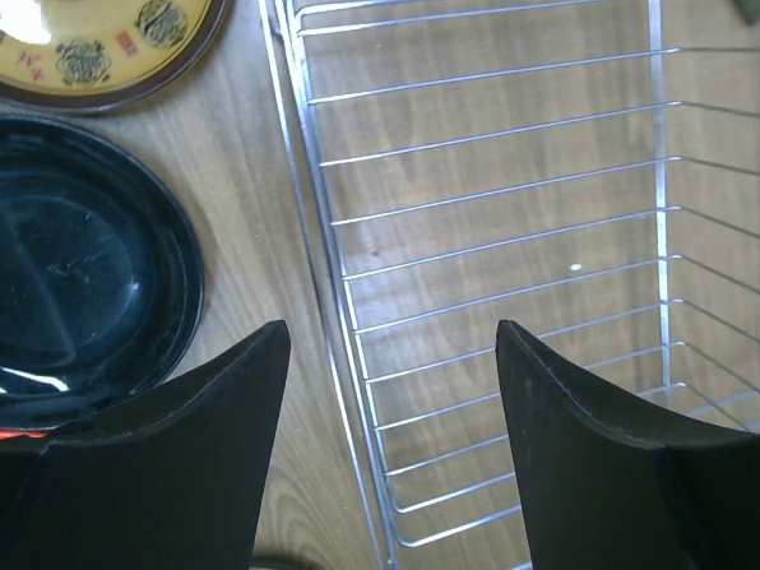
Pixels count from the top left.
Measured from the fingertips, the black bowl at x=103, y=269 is 0.181 m away.
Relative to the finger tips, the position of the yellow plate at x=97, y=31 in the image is higher.
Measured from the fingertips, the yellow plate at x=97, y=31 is 0.206 m away.
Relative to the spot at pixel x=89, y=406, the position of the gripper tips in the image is higher.
